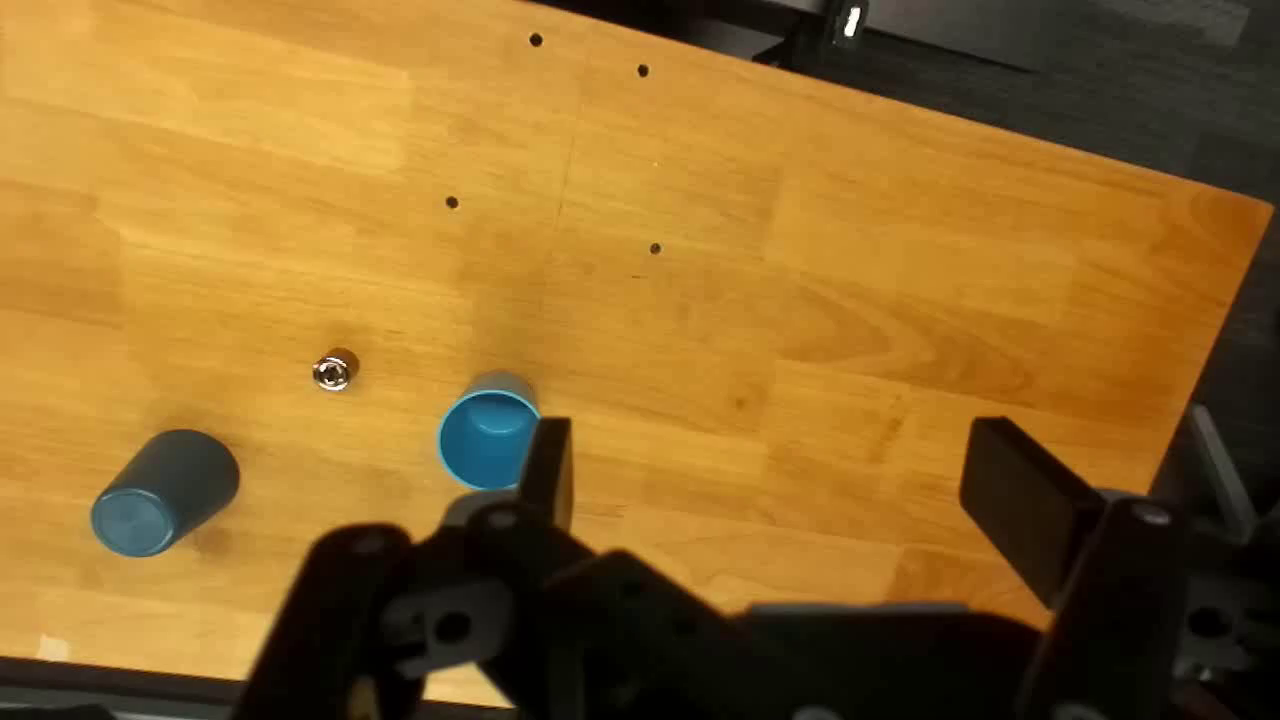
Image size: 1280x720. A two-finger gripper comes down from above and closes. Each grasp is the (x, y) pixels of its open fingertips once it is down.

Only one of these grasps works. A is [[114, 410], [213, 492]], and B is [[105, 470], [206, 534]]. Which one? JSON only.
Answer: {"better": "B", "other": "slips"}

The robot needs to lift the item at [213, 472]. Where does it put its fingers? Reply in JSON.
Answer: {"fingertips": [[115, 458], [205, 537]]}

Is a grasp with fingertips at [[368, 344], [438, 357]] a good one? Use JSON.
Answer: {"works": false, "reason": "misses"}

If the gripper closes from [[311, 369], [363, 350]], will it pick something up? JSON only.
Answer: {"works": true}

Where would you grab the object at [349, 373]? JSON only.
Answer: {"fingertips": [[317, 344], [364, 387]]}

